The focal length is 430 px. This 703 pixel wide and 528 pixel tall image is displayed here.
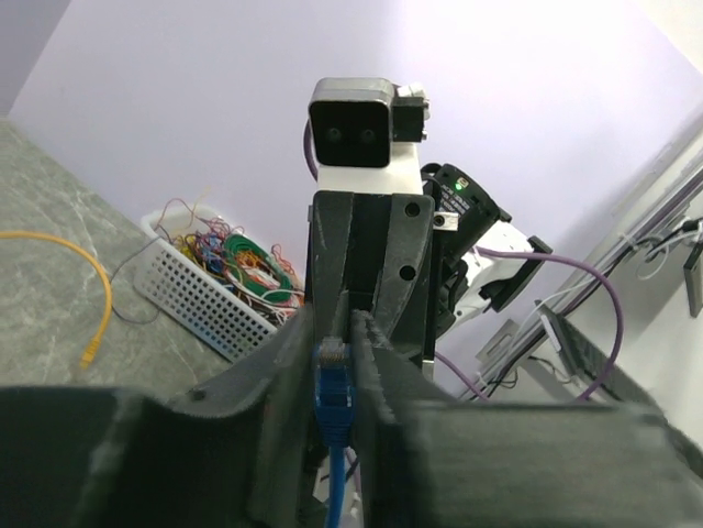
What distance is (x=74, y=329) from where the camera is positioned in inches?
19.21

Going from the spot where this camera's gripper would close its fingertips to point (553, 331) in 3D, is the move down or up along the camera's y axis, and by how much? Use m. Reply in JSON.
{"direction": "down", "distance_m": 0.083}

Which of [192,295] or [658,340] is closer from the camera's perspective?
[192,295]

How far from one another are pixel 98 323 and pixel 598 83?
2.767 ft

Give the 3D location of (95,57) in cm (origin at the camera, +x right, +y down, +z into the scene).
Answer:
(-45.6, -37.4, 76.0)

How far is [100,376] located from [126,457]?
1.672 feet

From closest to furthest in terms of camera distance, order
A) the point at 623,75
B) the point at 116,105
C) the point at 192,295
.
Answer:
1. the point at 192,295
2. the point at 623,75
3. the point at 116,105

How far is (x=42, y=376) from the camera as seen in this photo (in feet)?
1.354

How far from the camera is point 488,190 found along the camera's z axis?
0.774 metres

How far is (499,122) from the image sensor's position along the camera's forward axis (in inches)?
29.28

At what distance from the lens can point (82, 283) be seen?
1.841 feet

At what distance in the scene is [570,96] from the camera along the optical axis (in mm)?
726

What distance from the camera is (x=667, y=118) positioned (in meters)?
0.724

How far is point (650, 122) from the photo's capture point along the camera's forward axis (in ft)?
2.385

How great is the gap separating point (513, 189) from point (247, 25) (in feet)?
1.785

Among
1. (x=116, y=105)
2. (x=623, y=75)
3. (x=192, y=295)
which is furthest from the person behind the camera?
(x=116, y=105)

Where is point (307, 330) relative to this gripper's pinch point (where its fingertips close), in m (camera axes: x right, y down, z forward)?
(-0.006, 0.000, -0.028)

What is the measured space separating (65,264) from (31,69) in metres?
0.453

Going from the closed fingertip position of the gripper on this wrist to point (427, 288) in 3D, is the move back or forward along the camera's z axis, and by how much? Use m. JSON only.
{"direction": "forward", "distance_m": 0.060}

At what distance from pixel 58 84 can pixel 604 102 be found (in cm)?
96.8

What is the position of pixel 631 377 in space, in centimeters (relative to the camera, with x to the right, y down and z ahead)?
(53.7, 21.2, 81.2)

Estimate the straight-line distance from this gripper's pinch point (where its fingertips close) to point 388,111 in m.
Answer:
0.116

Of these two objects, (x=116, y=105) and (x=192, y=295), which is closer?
(x=192, y=295)

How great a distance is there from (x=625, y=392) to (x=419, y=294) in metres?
0.658

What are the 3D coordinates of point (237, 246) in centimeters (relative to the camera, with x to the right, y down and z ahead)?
(-18.6, -3.3, 71.4)

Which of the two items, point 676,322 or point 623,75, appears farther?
point 676,322

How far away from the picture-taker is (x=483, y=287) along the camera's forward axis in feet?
1.764
